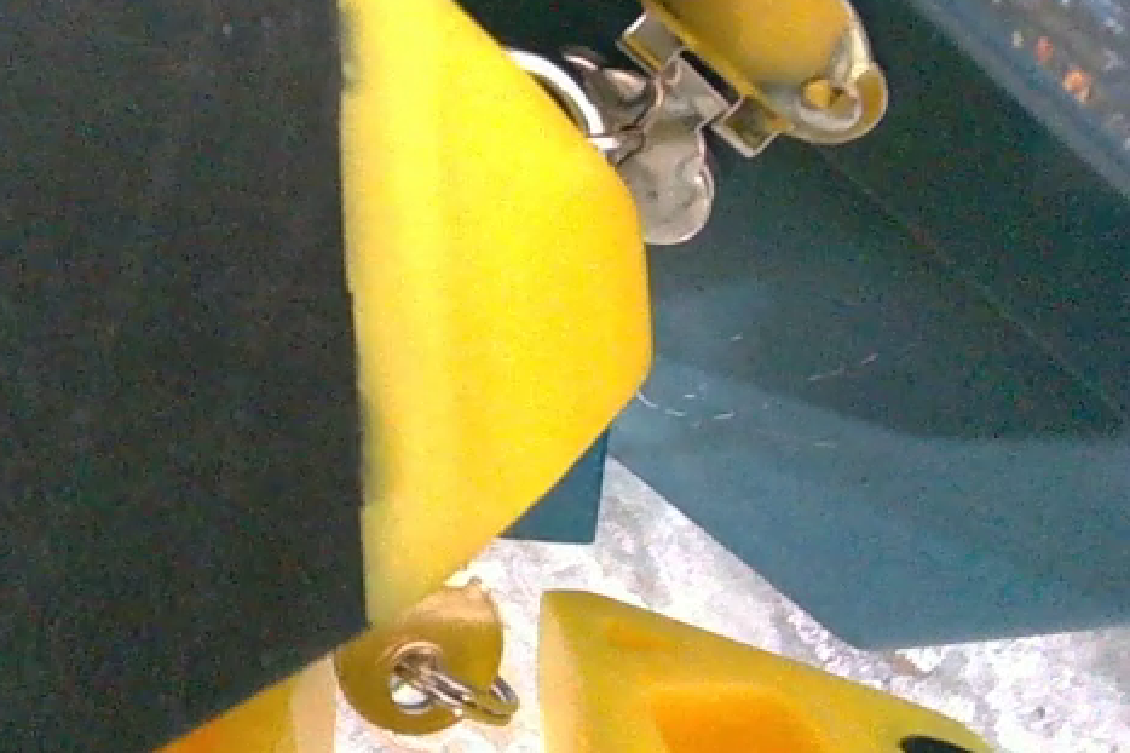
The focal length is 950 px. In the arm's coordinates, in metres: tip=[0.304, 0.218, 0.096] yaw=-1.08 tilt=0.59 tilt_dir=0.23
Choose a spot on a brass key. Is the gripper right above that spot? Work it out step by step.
Brass key: at (419, 652)
Spot straight below the gripper: (437, 642)
Error right in the picture ~ -0.004 m
Error up in the picture ~ 0.002 m
Picture right, in the arm's axes = (cos(yaw), sin(yaw)) = (cos(-1.08), sin(-1.08)) = (0.471, -0.882)
Picture up, in the arm's axes = (-sin(yaw), cos(yaw)) = (0.882, 0.471)
Move = error right * picture right + error up * picture up = -0.004 * (0.471, -0.882) + 0.002 * (0.882, 0.471) = (0.000, 0.004) m
Goal = tip + move = (0.304, 0.218) + (0.000, 0.004) = (0.304, 0.222) m
Length of the move = sqrt(0.000**2 + 0.004**2) = 0.004 m
Lined up (within 0.02 m)? 0.004 < 0.02, so yes
